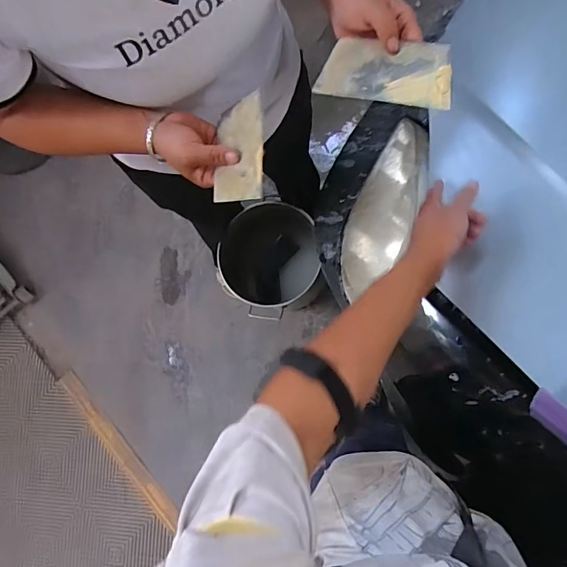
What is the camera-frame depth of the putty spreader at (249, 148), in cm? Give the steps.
Edges: (243, 98), (241, 201)
True span parallel to the image plane ≈ 11.4 cm
Span in pixels = √((243 - 241)² + (201 - 98)²) = 103 px
Focal length ≈ 420 px
Depth = focal length · true span / span in pixels = 420 · 11.4 / 103 = 46.5 cm
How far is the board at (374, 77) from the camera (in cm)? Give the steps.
Edges: (324, 64), (451, 77)
True span parallel to the image plane ≈ 12.9 cm
Span in pixels = √((451 - 324)² + (77 - 64)²) = 128 px
Depth = focal length · true span / span in pixels = 420 · 12.9 / 128 = 42.3 cm
